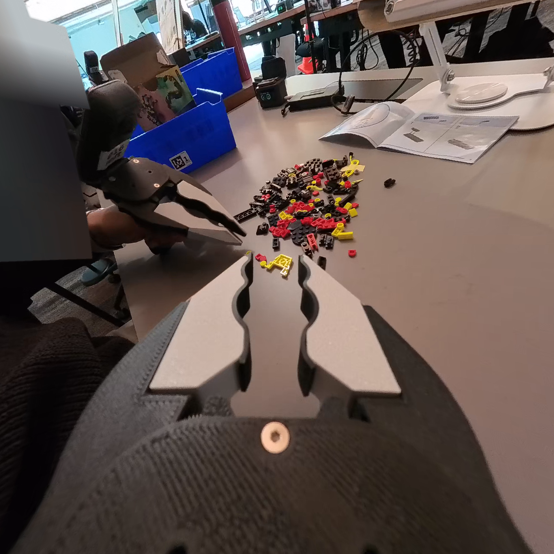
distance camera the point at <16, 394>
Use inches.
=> 6.1 inches
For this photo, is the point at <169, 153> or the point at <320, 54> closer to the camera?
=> the point at <169, 153>
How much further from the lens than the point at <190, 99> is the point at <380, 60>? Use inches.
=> 70.5 inches
